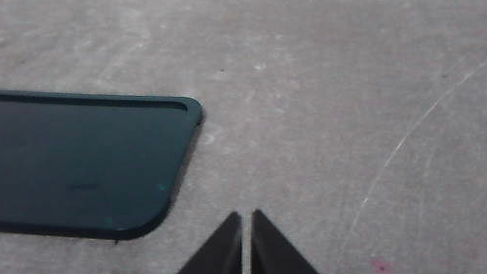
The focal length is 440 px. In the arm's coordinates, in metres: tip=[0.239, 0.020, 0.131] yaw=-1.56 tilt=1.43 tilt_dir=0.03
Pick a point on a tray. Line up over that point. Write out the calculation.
Tray: pixel (53, 162)
Where the gripper would land: below the picture
Error right in the picture ≈ -0.153 m
Error up in the picture ≈ 0.181 m
Picture right, in the arm's axes = (cos(yaw), sin(yaw)) = (cos(-1.56), sin(-1.56)) = (0.011, -1.000)
Picture up, in the arm's axes = (-sin(yaw), cos(yaw)) = (1.000, 0.011)
Move = error right × picture right + error up × picture up = -0.153 × (0.011, -1.000) + 0.181 × (1.000, 0.011) = (0.179, 0.155) m
Goal = tip + move = (0.239, 0.020) + (0.179, 0.155) = (0.418, 0.175) m
Length of the move = √(0.179² + 0.155²) = 0.237 m
Already lined up (within 0.02 m)? 0.237 ≥ 0.02, so no
